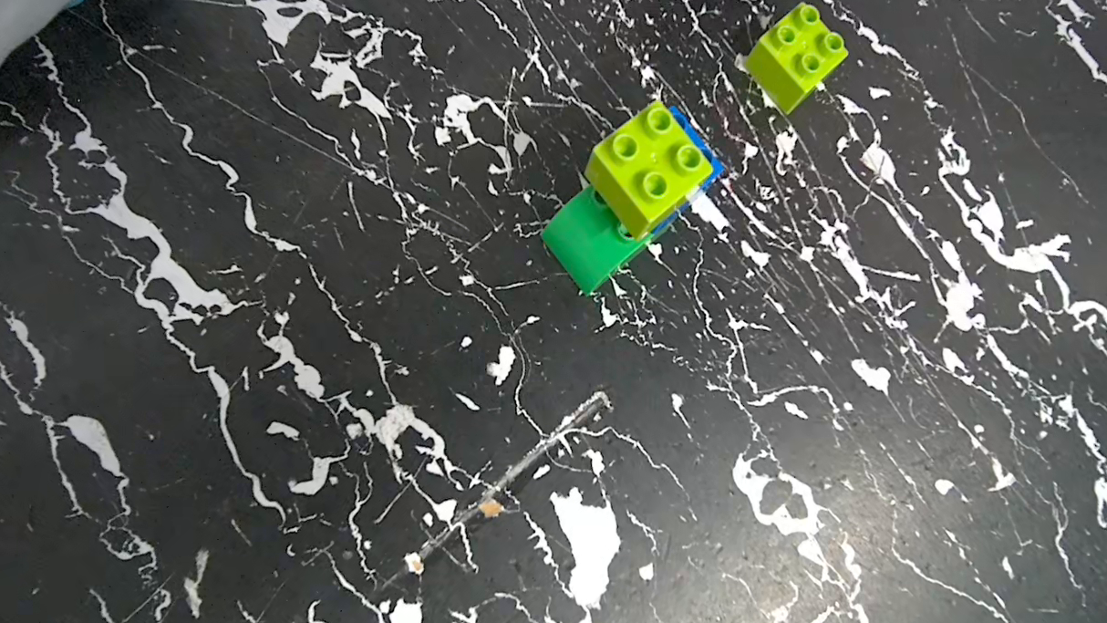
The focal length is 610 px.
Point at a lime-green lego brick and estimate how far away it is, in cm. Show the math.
Position in the image: (799, 50)
Edge pixels: (768, 29), (820, 81)
Size in pixels = sqrt((820 - 768)^2 + (81 - 29)^2) = 74 px
Real size: about 3.1 cm
Distance = focal length * real size / size in pixels = 610 * 3.1 / 74 = 25.6 cm
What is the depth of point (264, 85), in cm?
25.5
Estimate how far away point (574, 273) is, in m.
0.256
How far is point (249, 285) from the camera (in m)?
0.239
